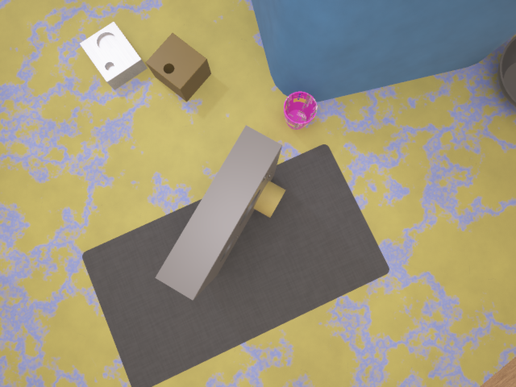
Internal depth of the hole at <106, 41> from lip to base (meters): 0.005 m
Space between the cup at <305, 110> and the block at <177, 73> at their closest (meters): 0.127 m
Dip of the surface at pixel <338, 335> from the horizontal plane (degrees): 0 degrees
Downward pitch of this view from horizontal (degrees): 83 degrees
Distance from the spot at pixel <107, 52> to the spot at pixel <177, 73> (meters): 0.117 m
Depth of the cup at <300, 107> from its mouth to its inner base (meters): 0.044 m
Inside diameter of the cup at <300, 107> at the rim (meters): 0.043 m
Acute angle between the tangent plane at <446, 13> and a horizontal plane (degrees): 90 degrees
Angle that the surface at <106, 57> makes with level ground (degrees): 1 degree
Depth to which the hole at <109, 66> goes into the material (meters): 0.006 m
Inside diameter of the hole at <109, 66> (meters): 0.014 m
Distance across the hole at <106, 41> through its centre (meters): 0.029 m
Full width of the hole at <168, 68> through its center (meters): 0.015 m
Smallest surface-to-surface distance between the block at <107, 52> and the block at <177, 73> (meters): 0.019 m
